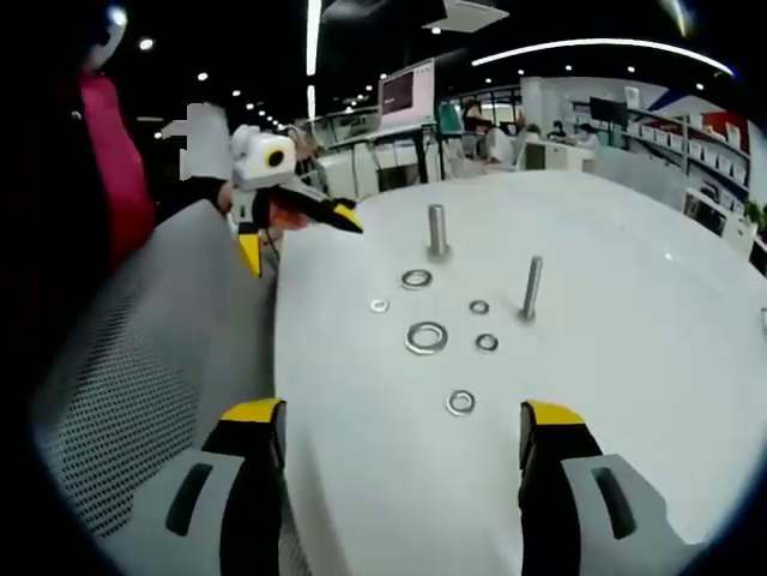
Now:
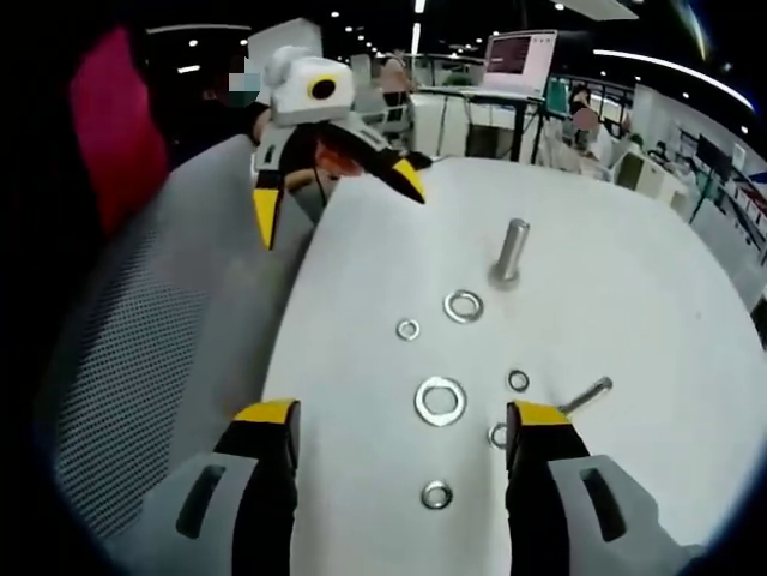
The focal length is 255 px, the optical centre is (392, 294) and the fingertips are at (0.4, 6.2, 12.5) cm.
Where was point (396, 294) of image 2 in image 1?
[360, 289]
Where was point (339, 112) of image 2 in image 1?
[287, 176]
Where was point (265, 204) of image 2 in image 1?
[251, 244]
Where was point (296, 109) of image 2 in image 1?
[258, 176]
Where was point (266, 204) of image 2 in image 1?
[251, 244]
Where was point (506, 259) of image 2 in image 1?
[436, 239]
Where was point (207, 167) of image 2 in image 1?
[187, 223]
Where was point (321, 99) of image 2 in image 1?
[274, 166]
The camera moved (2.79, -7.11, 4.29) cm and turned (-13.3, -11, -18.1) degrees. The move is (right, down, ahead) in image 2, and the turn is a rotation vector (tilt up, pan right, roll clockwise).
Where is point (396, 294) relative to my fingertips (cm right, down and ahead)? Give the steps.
In image 1: (360, 289)
Lens distortion: small
With the camera's turn undone = (360, 289) rotated by (13.3, 11, 18.1) degrees = (421, 227)
Disparity in y = 227 − 294 = -67 px
Pixels from centre = 227 − 294 = -67 px
Depth = (focal length × move down − pixels from centre × move ahead) / disparity = (255 × (-7.11) − (-67) × 4.29) / (-67) = (-1813.05 − (-287.43)) / (-67) = -1525.62 / (-67) = 22.8 cm
Right of the camera = (x − centre x) × depth / focal length = (396 − 392) × 22.8 / 255 = 0.4 cm
Down from the camera = (y − centre y) × depth / focal length = (294 − 294) × 22.8 / 255 = 0.0 cm
From the fingertips = (right, down, depth) − fingertips = (0.4, 0.0, 22.8) − (0.4, 6.2, 12.5) = (0.0, -6.2, 10.3) cm
Between the fingers? no
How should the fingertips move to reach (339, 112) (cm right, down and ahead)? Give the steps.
In image 1: (287, 176)
Lens distortion: too large to triangulate
Depth by eye ≈ 18.6 cm
Right of the camera ≈ -4.8 cm
Down from the camera ≈ -16.6 cm
From the fingertips = (right, down, depth) − fingertips = (-4.8, -16.6, 18.6) − (0.4, 6.2, 12.5) = (-5.2, -22.8, 6.1) cm
Between the fingers? no
